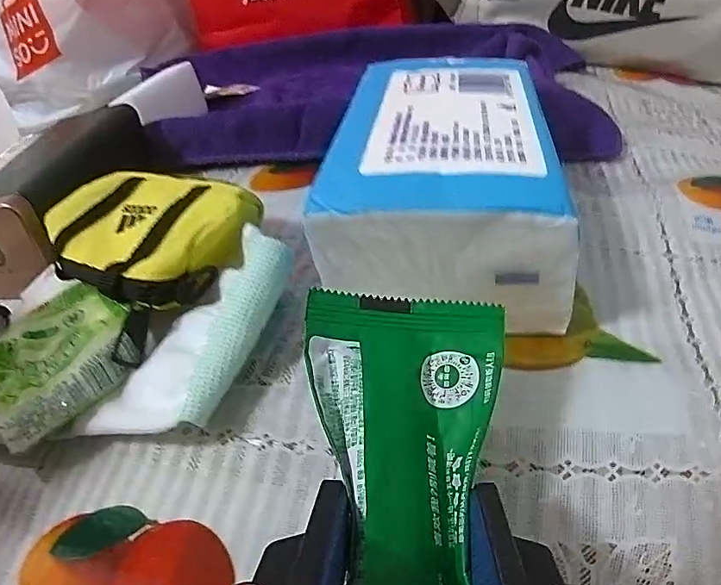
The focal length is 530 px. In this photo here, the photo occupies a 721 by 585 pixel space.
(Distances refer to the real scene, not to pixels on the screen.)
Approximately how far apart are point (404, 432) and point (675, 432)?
0.096 m

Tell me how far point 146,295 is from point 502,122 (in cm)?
15.3

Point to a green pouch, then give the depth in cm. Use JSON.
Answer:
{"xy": [407, 466], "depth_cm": 11.2}

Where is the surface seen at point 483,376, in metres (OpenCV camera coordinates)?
(0.031, 0.021, 0.129)

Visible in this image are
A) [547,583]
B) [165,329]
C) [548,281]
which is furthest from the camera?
[165,329]

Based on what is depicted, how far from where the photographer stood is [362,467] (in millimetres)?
112

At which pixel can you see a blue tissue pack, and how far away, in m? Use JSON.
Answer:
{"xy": [450, 182], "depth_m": 0.170}

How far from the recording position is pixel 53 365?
0.174 metres

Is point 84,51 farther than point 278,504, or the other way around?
point 84,51

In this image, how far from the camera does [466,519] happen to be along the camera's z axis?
101 millimetres

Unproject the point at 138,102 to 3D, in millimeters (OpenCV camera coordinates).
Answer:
(-163, -143, 349)

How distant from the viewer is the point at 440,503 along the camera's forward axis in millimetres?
107

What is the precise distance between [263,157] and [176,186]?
97mm

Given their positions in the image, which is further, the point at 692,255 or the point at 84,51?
the point at 84,51

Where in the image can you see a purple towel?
(329, 96)

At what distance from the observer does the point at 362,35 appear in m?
0.463

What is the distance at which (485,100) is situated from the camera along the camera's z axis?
219 mm

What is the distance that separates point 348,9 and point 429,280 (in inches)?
16.08

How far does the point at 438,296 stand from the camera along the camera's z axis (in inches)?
7.21

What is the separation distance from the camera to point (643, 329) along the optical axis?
183mm
